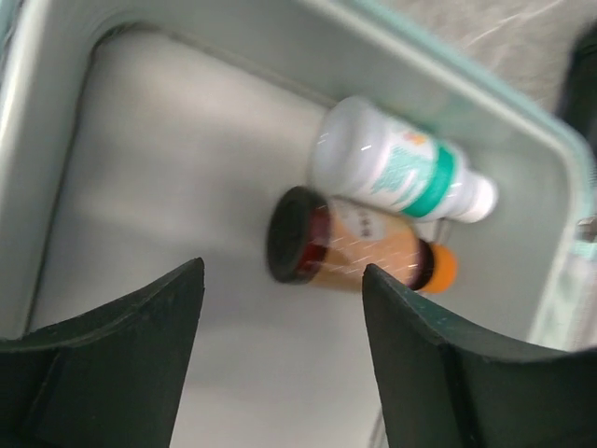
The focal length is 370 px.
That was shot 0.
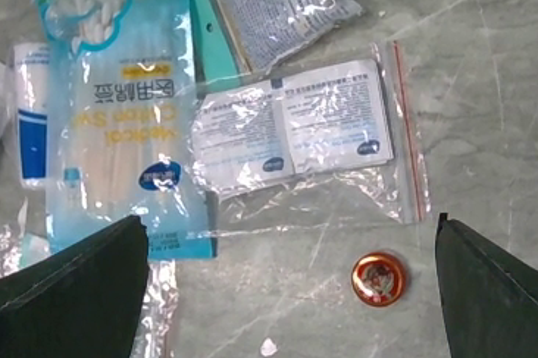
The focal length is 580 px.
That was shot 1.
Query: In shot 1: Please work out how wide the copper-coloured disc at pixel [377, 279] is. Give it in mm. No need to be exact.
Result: About 27 mm
